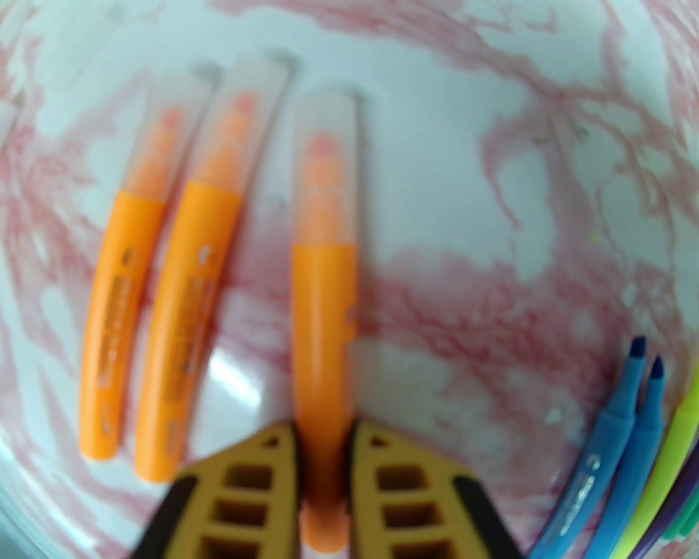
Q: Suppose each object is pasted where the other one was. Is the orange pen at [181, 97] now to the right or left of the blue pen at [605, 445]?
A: right
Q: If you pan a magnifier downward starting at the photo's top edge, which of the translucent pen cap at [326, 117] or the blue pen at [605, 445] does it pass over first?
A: the translucent pen cap
